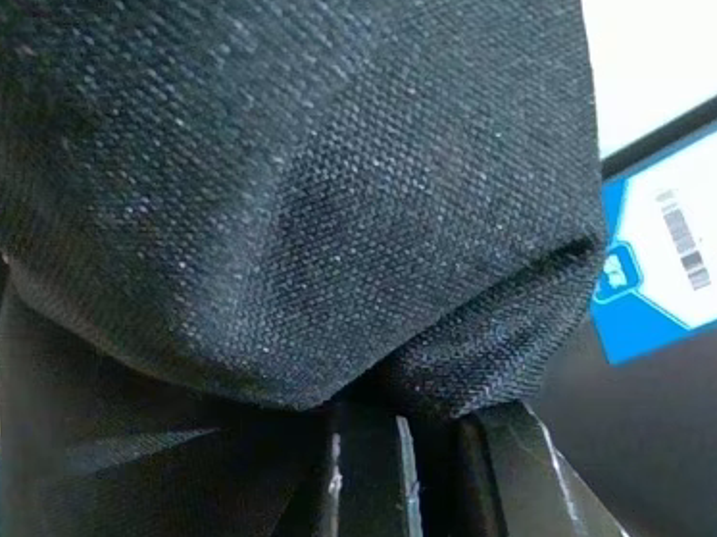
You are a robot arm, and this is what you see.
1. Let me know the depth of point 227,362. Answer in cm. Return JSON.
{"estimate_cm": 8.6}
2. what depth is point 356,231 at
Answer in cm. Return JSON.
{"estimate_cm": 8.4}
3. Would you say point 431,124 lies more than 7cm from where the camera is? Return JSON.
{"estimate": true}
4. Tell me by how much point 696,201 is farther from the camera than point 362,528. Answer in cm. Return JSON.
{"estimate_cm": 17.1}
5. What's the range from the camera to point 127,239? Answer in cm. Return JSON.
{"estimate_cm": 7.6}
6. how far point 356,231 from point 696,201
Answer in cm. Return JSON.
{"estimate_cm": 19.3}
7. Work out how far point 423,104 is from the camera's viewpoint. Answer in cm. Return JSON.
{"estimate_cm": 8.4}
